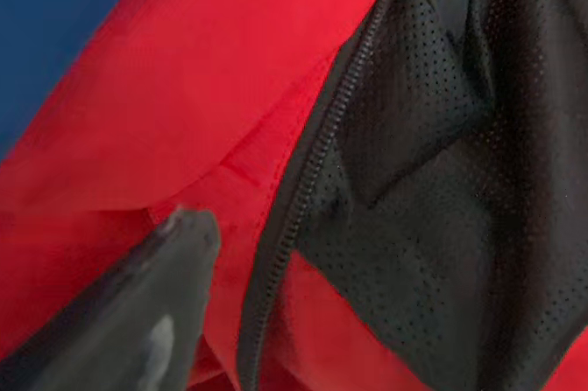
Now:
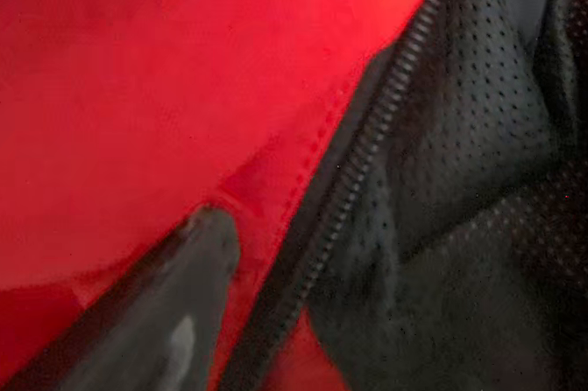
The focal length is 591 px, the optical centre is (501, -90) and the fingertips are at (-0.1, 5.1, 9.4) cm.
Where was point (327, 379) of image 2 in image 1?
[315, 278]
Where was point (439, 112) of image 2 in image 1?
[395, 90]
